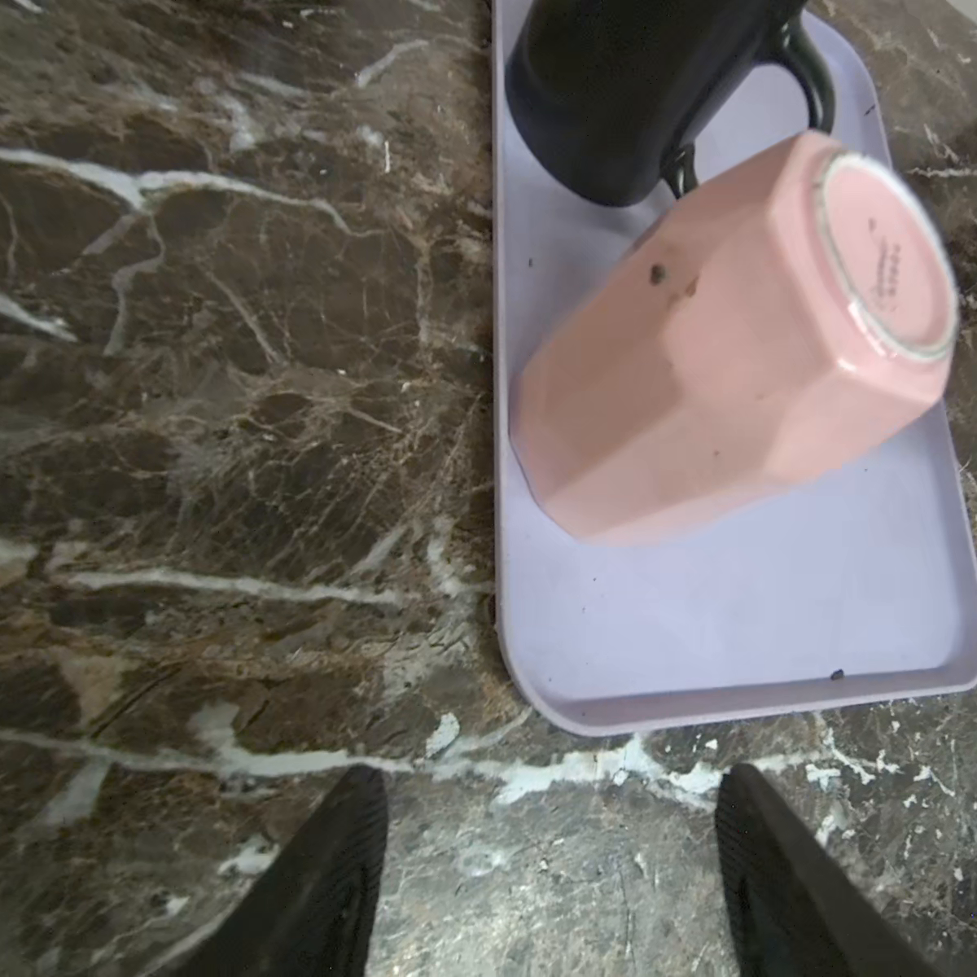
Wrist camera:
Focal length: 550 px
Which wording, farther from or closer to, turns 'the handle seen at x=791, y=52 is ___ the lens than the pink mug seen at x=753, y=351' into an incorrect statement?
closer to
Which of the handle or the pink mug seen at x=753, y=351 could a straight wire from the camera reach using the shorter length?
the pink mug
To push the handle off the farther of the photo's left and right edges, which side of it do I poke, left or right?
right
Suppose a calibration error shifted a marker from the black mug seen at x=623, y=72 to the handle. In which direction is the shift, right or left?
right
